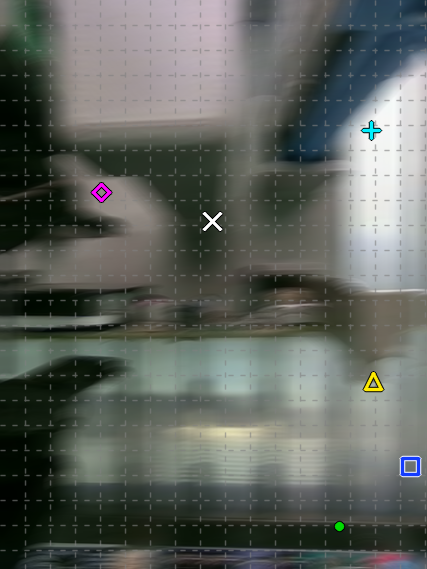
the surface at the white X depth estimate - 19.0 cm
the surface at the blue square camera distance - 19.5 cm
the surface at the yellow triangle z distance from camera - 7.1 cm
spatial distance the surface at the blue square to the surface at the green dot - 5.3 cm
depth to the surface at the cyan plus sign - 19.4 cm
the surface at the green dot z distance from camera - 18.1 cm
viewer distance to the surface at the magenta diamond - 19.4 cm
